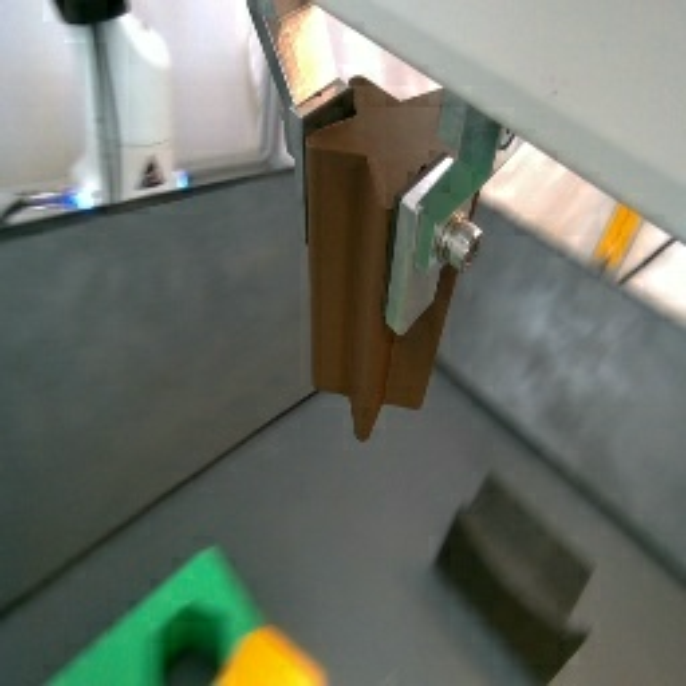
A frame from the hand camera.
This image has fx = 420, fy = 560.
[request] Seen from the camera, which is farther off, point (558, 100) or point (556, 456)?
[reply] Point (556, 456).
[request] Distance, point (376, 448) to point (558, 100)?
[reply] 459mm.
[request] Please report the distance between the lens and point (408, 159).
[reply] 122mm.
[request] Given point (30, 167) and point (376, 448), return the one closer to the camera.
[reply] Point (376, 448).
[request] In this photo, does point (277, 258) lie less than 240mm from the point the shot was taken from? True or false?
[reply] False.
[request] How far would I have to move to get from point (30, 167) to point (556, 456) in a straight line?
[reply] 970mm.
